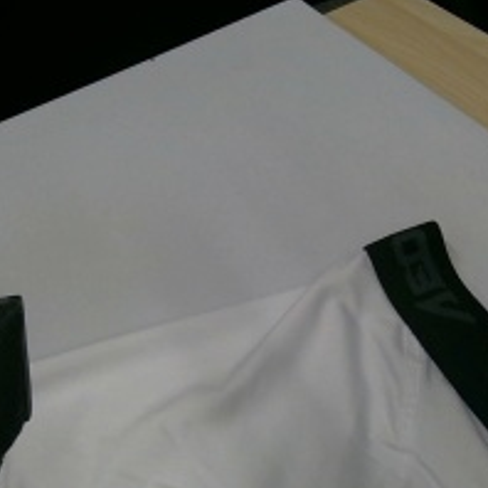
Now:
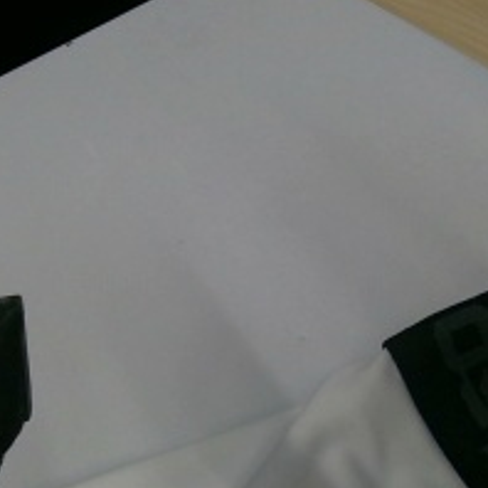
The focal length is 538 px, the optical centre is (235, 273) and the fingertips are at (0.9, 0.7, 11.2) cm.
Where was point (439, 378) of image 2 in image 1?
[393, 268]
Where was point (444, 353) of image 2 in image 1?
[397, 255]
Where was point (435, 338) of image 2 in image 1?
[392, 246]
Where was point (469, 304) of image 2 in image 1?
[414, 229]
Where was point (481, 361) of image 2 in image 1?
[417, 260]
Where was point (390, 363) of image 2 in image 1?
[367, 257]
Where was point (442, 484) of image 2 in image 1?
[391, 319]
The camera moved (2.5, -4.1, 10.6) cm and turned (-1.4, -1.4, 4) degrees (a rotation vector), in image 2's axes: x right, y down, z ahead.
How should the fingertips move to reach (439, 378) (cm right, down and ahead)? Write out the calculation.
Same point in image 1: (393, 268)
Lens distortion: small
Without the rotation = (393, 268) rotated by (1.4, 1.4, -4) degrees = (406, 243)
Shift in y = 243 - 378 = -135 px
Pixels from centre = 243 - 273 = -30 px
Depth = (focal length * move down - pixels from centre * move ahead) / shift = (538 * (-4.1) - (-30) * 10.6) / (-135) = (-2205.8 - (-318)) / (-135) = -1887.8 / (-135) = 14.0 cm
Right of the camera = (x - centre x) * depth / focal length = (439 - 235) * 14.0 / 538 = 5.3 cm
Down from the camera = (y - centre y) * depth / focal length = (378 - 273) * 14.0 / 538 = 2.7 cm
From the fingertips = (right, down, depth) - fingertips = (5.3, 2.7, 14.0) - (0.9, 0.7, 11.2) = (4.4, 2.0, 2.8) cm
Would closing now pinch that exact spot? no
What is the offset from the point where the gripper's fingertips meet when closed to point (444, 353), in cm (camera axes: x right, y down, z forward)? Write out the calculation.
Same point in image 1: (397, 255)
Lens distortion: small
Without the rotation = (397, 255) rotated by (1.4, 1.4, -4) degrees = (410, 230)
Shift in y = 230 - 353 = -123 px
Pixels from centre = 230 - 273 = -43 px
Depth = (focal length * move down - pixels from centre * move ahead) / shift = (538 * (-4.1) - (-43) * 10.6) / (-123) = (-2205.8 - (-455.8)) / (-123) = -1750 / (-123) = 14.2 cm
Right of the camera = (x - centre x) * depth / focal length = (444 - 235) * 14.2 / 538 = 5.5 cm
Down from the camera = (y - centre y) * depth / focal length = (353 - 273) * 14.2 / 538 = 2.1 cm
From the fingertips = (right, down, depth) - fingertips = (5.5, 2.1, 14.2) - (0.9, 0.7, 11.2) = (4.6, 1.4, 3.0) cm
Would closing now pinch that exact spot? no
